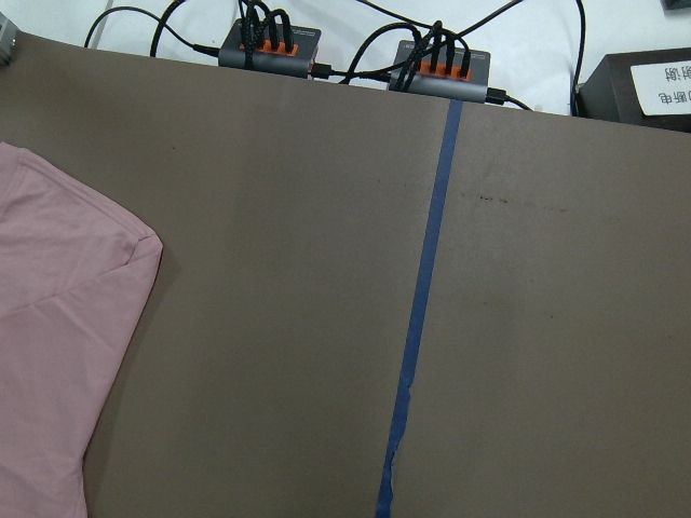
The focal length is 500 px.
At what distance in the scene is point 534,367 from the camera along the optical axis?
13.59 inches

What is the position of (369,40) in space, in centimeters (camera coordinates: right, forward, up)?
(2.0, 44.3, 19.3)

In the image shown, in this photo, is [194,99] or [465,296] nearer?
[465,296]

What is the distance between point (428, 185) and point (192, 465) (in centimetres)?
26.2

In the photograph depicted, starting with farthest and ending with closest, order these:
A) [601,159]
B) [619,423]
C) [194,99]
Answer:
[194,99] → [601,159] → [619,423]

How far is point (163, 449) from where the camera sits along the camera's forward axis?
34.6 cm

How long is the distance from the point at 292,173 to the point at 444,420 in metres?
0.213

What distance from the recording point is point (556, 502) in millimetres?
325

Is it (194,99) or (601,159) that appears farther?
(194,99)

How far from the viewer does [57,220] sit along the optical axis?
390 millimetres

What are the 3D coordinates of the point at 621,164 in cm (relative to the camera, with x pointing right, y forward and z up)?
(20.7, 37.5, 7.0)

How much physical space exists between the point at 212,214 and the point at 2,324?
176mm

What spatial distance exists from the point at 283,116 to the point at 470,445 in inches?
11.11

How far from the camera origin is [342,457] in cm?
33.8

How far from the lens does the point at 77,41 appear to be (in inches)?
21.63

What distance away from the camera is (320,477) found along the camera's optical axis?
33.6 cm

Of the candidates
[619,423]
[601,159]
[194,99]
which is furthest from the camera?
[194,99]

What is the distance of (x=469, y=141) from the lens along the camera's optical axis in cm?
38.6

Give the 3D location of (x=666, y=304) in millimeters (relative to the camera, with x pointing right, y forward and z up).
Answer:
(225, 350, -33)

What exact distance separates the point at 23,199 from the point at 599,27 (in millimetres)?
564

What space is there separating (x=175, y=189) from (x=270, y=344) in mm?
144

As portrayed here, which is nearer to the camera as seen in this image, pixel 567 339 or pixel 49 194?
pixel 567 339

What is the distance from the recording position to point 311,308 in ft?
1.192
